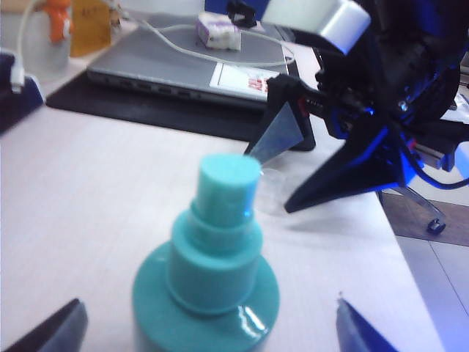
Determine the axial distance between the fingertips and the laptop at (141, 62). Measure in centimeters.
32.4

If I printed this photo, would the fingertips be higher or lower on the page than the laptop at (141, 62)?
lower

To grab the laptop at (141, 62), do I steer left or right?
left

